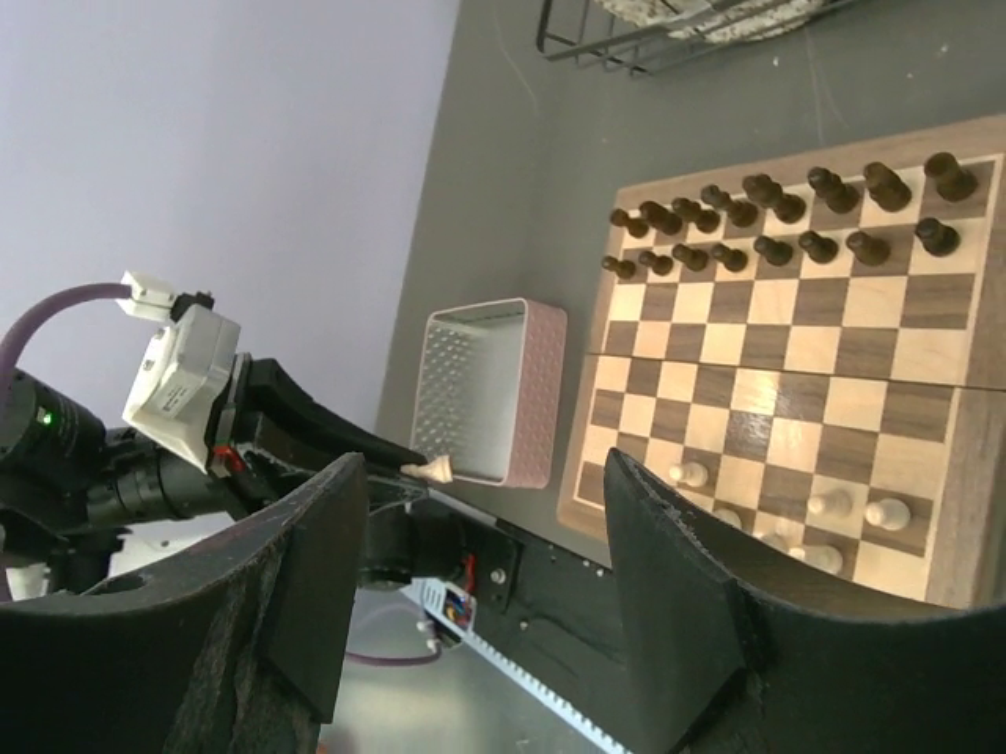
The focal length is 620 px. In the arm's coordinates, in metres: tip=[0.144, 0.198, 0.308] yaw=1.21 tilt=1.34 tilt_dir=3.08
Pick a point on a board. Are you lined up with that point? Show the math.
Board: pixel (805, 377)
Going straight down, the gripper lands at: (907, 528)
Gap right in the image ~ -0.039 m
Gap up in the image ~ 0.091 m
Image right, in the arm's axes = (cos(yaw), sin(yaw)) = (cos(1.21), sin(1.21)) = (0.353, 0.936)
Image up, in the arm's axes = (-sin(yaw), cos(yaw)) = (-0.936, 0.353)
Move = gap right * image right + gap up * image up = -0.039 * (0.353, 0.936) + 0.091 * (-0.936, 0.353) = (-0.099, -0.004) m
New position = tip + move = (0.144, 0.198) + (-0.099, -0.004) = (0.045, 0.194) m
Distance to move = sqrt((-0.099)**2 + (-0.004)**2) = 0.099 m
Lined up (within 0.02 m)? 0.099 >= 0.02, so no
